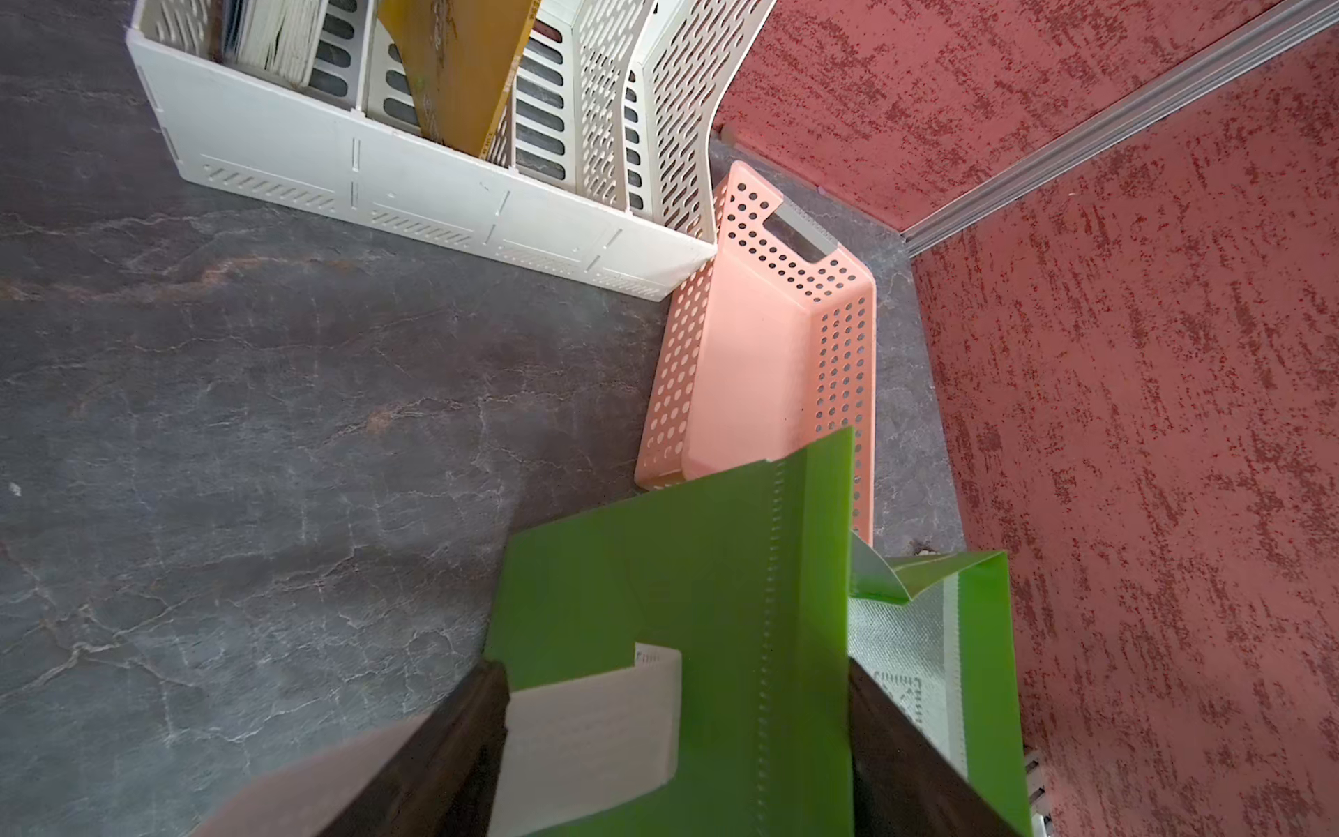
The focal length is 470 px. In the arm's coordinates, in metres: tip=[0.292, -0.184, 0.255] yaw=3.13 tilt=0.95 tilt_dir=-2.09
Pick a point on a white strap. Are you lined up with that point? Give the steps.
White strap: pixel (593, 718)
Going straight down, the gripper lands at: (613, 665)
Offset right in the picture ~ -0.005 m
Offset up in the picture ~ -0.009 m
Picture right, in the arm's axes = (cos(yaw), sin(yaw)) = (cos(3.13), sin(3.13)) = (-1.000, 0.012)
Picture up, in the arm's axes = (-sin(yaw), cos(yaw)) = (-0.012, -1.000)
Move = offset right * picture right + offset up * picture up = -0.005 * (-1.000, 0.012) + (-0.009) * (-0.012, -1.000) = (0.005, 0.009) m
Goal = tip + move = (0.292, -0.184) + (0.005, 0.009) = (0.297, -0.175) m
Distance to move = sqrt(0.005**2 + 0.009**2) = 0.010 m
Lined up (within 0.02 m)? 0.010 < 0.02, so yes
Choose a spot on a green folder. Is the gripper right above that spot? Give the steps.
Green folder: pixel (724, 580)
Going straight down, the gripper lands at: (613, 665)
Offset right in the picture ~ 0.032 m
Offset up in the picture ~ 0.018 m
Picture right, in the arm's axes = (cos(yaw), sin(yaw)) = (cos(3.13), sin(3.13)) = (-1.000, 0.012)
Picture up, in the arm's axes = (-sin(yaw), cos(yaw)) = (-0.012, -1.000)
Move = offset right * picture right + offset up * picture up = 0.032 * (-1.000, 0.012) + 0.018 * (-0.012, -1.000) = (-0.032, -0.018) m
Goal = tip + move = (0.292, -0.184) + (-0.032, -0.018) = (0.260, -0.202) m
Distance to move = sqrt((-0.032)**2 + (-0.018)**2) = 0.037 m
Lined up (within 0.02 m)? 0.037 >= 0.02, so no
